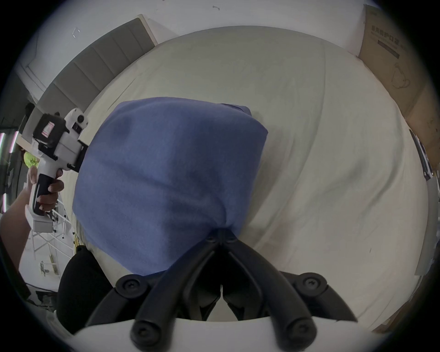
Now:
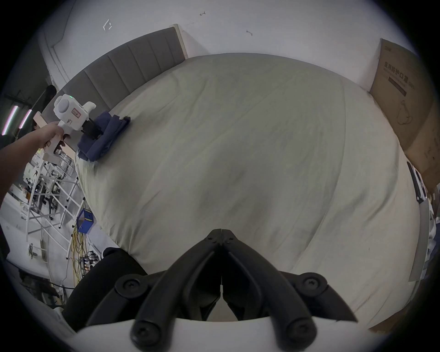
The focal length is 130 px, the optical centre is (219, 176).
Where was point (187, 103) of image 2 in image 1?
[135, 88]
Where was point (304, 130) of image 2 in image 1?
[257, 82]
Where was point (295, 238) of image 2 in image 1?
hidden
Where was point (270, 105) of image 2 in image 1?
[217, 65]
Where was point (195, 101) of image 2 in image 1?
[141, 83]
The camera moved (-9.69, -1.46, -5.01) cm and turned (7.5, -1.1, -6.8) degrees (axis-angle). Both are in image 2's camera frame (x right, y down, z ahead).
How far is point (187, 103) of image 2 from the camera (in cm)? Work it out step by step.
Match in image 1: (135, 88)
Lens distortion: too large to triangulate
Depth ≈ 32.3 cm
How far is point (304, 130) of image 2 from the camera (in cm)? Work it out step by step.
Match in image 1: (257, 82)
Lens distortion: too large to triangulate
Depth ≈ 21.3 cm
